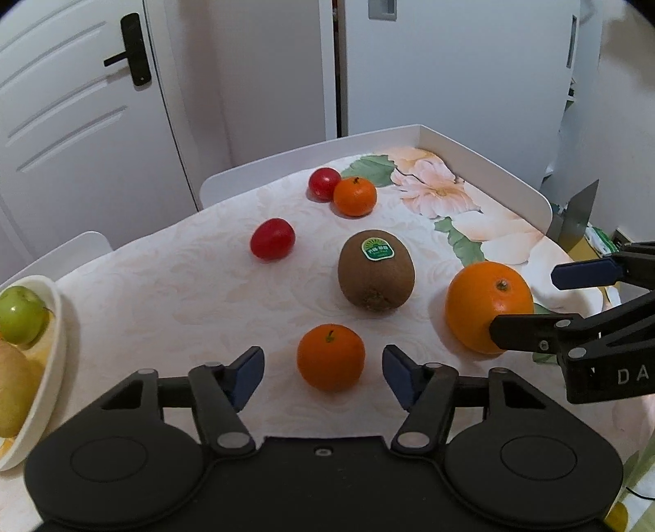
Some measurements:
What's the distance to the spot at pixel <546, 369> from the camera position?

approx. 15.8cm

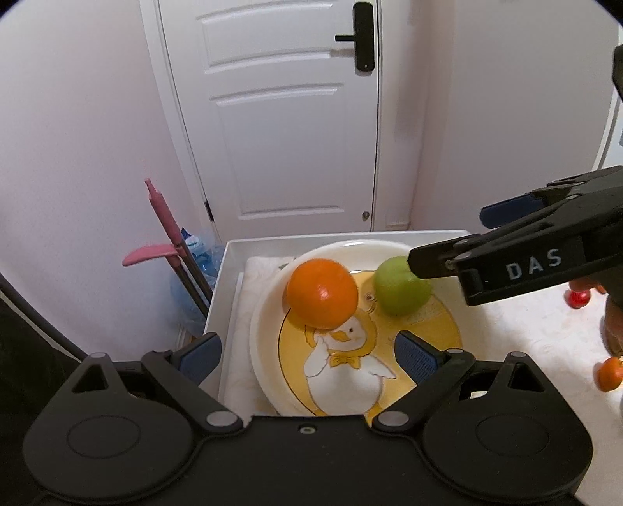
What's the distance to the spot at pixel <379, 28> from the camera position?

approx. 72.6cm

